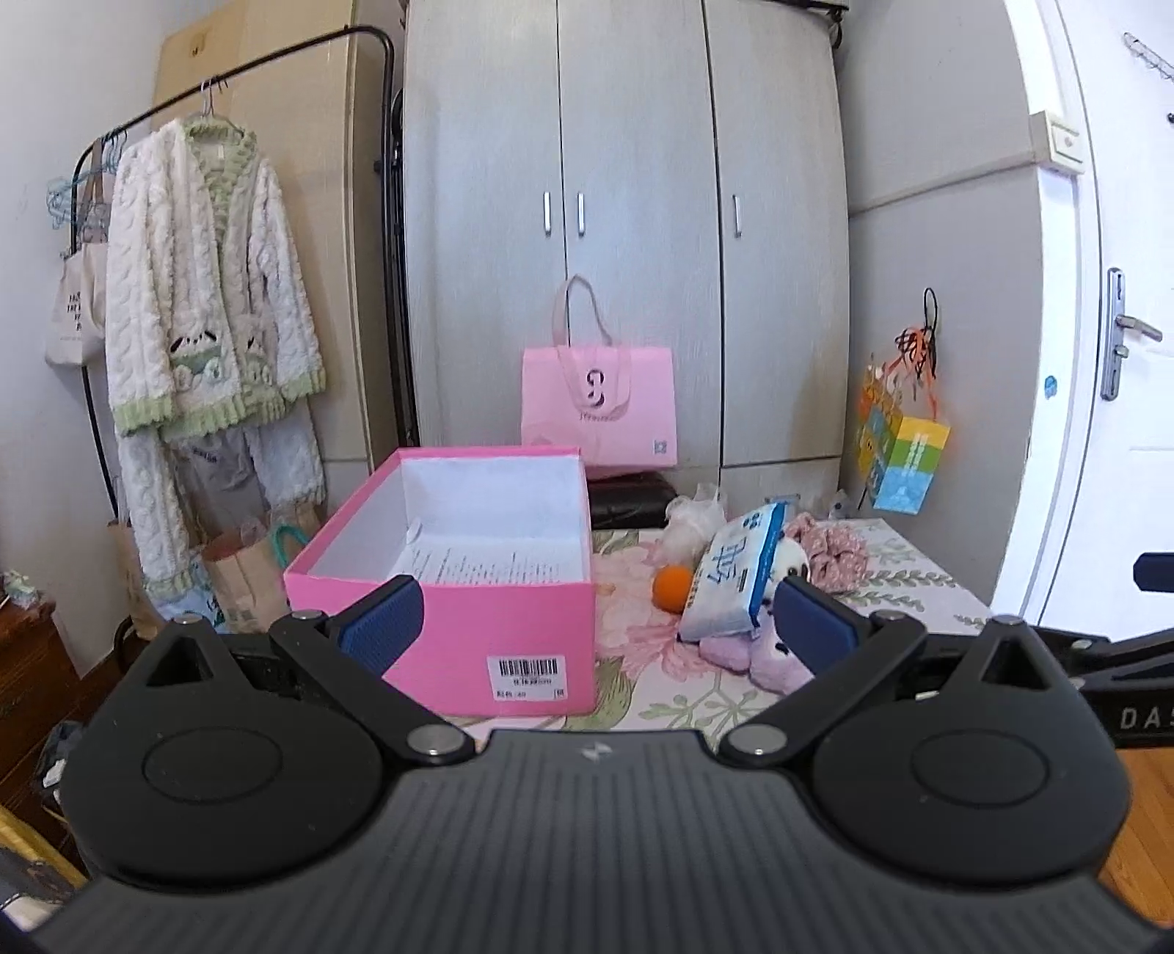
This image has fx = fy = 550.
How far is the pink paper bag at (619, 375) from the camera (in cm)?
114.4
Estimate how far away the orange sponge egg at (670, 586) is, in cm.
50.2
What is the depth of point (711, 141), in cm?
109.5
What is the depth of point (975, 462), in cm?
79.5
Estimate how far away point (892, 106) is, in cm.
91.2
